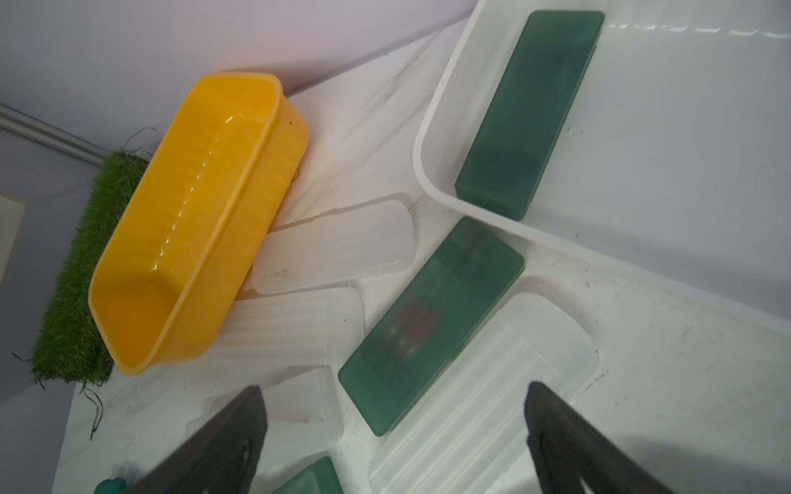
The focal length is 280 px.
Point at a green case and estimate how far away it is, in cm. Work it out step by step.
Pixel: (509, 153)
Edges: (496, 91), (564, 119)
Span in the image = √((564 - 496)² + (119 - 91)²) = 74 px
Actual span ≈ 6.9 cm
Depth = focal length × actual span / span in the image = 280 × 6.9 / 74 = 26.1 cm
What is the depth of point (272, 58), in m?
0.418
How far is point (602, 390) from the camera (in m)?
0.213
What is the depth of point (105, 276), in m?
0.404
